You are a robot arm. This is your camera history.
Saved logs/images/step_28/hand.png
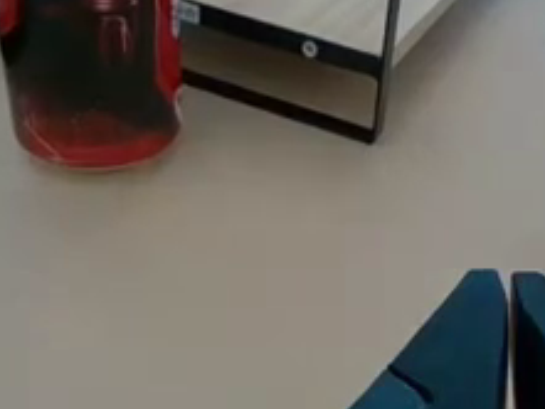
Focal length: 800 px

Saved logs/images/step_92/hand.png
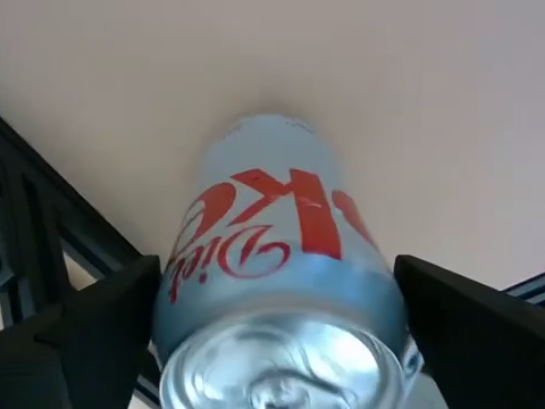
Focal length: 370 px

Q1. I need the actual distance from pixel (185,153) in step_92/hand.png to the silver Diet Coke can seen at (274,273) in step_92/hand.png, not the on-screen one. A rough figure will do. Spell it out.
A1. One hundred nineteen millimetres.

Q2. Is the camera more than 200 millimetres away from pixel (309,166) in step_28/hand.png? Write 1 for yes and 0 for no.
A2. 1

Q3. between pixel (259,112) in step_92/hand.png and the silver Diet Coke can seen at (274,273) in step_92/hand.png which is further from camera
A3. Pixel (259,112) in step_92/hand.png.

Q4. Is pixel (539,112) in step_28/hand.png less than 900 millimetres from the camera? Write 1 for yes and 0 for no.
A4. 1

